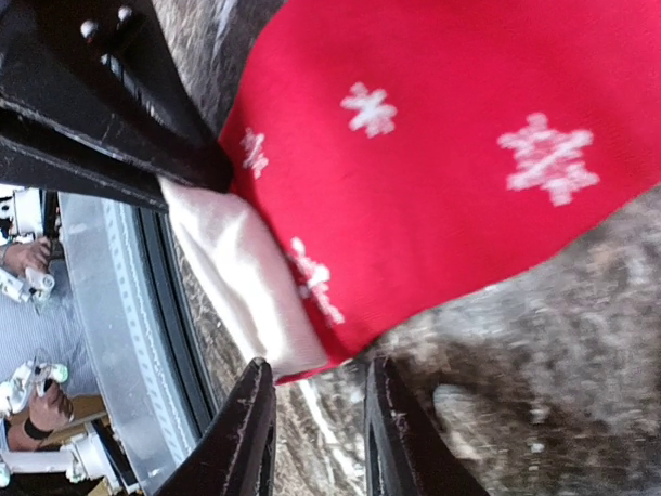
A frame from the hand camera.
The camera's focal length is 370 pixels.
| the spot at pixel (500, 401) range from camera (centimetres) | 7.0 |
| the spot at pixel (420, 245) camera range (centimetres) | 7.4 |
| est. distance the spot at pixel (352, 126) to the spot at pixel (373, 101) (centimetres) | 0.7 |
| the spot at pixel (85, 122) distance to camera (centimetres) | 6.9 |
